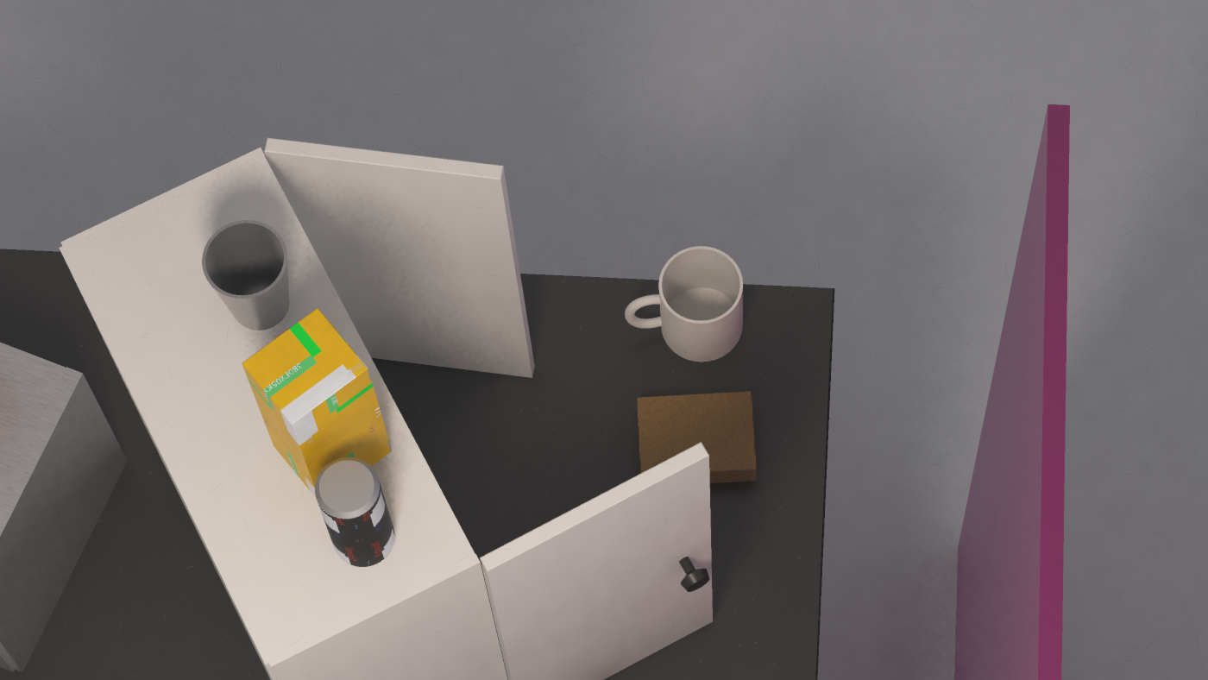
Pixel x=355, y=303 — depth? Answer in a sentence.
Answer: Measured from the camera, pixel x=355, y=303 is 317 cm away.
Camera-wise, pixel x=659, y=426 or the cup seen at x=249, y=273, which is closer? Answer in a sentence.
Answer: Comparing how far pixel x=659, y=426 and the cup seen at x=249, y=273 are from the camera, the nearer is the cup seen at x=249, y=273.
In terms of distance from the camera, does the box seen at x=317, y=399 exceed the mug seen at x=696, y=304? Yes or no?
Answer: No.
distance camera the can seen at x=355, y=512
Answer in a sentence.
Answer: The scene depth at the can seen at x=355, y=512 is 259 cm.
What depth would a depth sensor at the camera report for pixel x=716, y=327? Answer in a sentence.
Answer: The depth of pixel x=716, y=327 is 321 cm.
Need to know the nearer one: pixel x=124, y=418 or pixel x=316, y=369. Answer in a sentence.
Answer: Of pixel x=124, y=418 and pixel x=316, y=369, the lower depth value goes to pixel x=316, y=369.
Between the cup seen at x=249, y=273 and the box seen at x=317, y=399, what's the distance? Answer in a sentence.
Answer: The 3D distance between the cup seen at x=249, y=273 and the box seen at x=317, y=399 comes to 27 cm.
